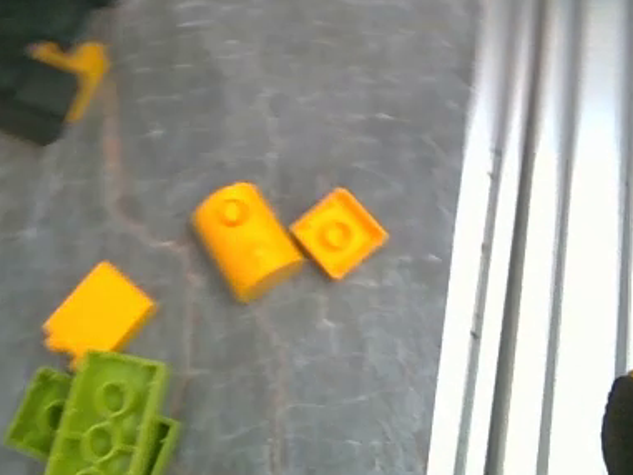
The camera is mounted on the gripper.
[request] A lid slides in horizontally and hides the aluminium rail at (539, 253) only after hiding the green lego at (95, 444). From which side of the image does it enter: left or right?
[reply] left
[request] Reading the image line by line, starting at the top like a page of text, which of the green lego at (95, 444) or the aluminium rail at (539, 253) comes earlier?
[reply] the aluminium rail
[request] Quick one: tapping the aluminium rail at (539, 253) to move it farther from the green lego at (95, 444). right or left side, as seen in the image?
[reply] left
